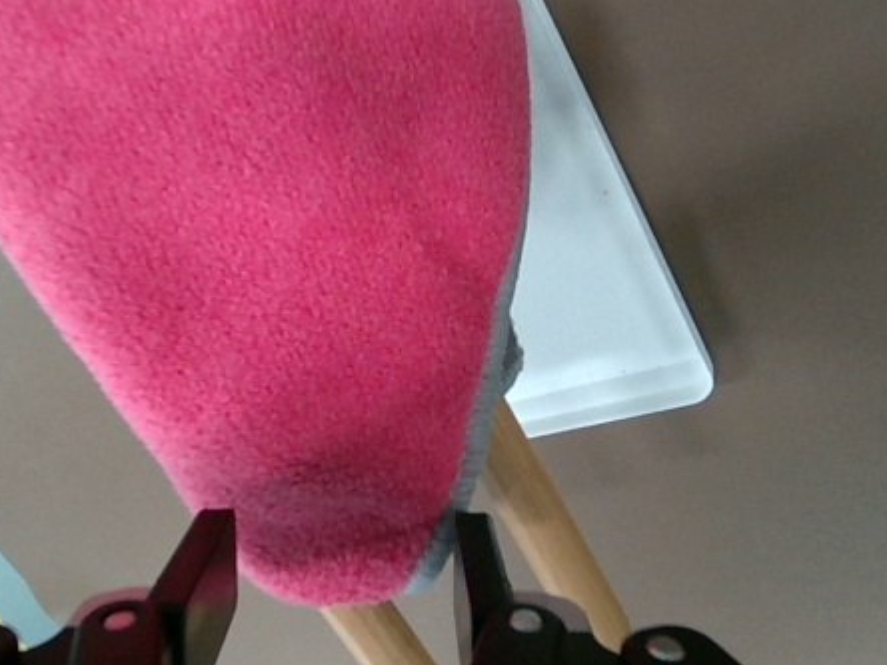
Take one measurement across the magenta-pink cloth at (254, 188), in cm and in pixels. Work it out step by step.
Real span ≈ 11.2 cm
Edge pixels: (60, 328), (514, 2)
Span in the image = √((514 − 60)² + (328 − 2)²) = 559 px
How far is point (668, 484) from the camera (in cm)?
29.1
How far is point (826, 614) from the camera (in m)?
0.30
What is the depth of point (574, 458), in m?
0.30
